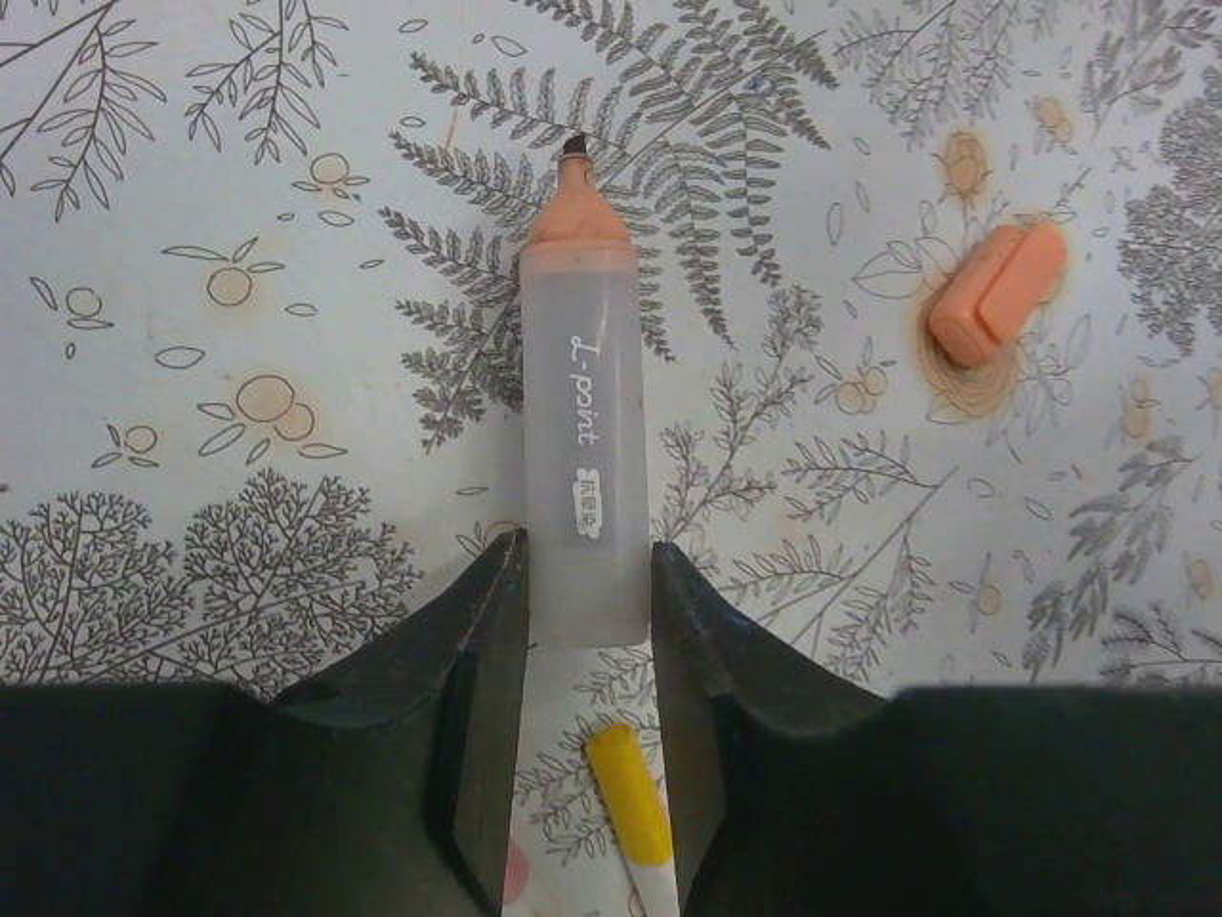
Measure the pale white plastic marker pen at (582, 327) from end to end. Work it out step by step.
Physical span ≈ 10.4 cm
Opposite edges: (578, 138), (590, 644)
Span in the image = √((590 - 578)² + (644 - 138)²) = 506 px
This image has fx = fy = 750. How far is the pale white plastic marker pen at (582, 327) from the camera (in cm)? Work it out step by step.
Depth = focal length · physical span / span in the image = 750 · 10.4 / 506 = 15.4 cm
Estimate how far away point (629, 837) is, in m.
0.174
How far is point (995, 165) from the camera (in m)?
0.233
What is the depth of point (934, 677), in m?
0.215
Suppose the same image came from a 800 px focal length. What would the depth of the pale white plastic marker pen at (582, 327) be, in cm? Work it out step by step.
Depth = focal length · physical span / span in the image = 800 · 10.4 / 506 = 16.4 cm
